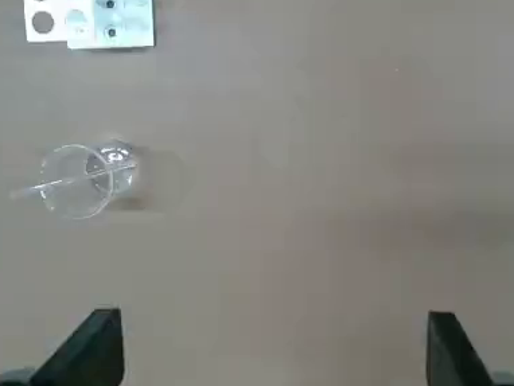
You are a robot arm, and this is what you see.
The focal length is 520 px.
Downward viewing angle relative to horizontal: 78 deg
